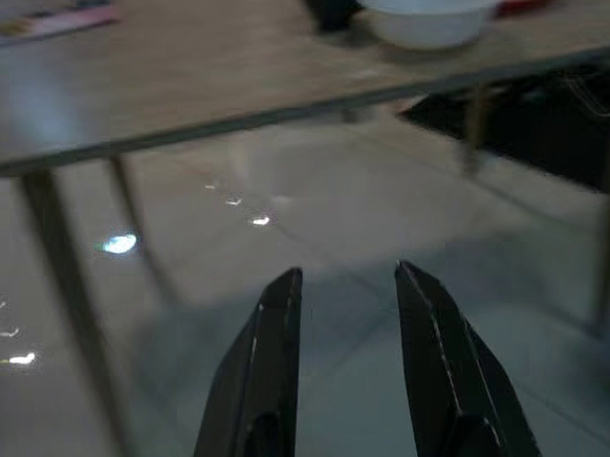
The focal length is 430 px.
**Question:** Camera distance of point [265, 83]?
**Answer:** 0.44 m.

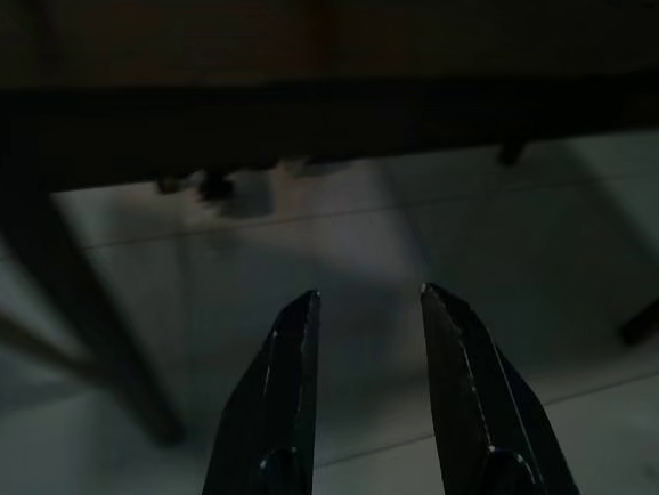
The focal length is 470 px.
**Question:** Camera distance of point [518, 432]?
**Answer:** 0.07 m.

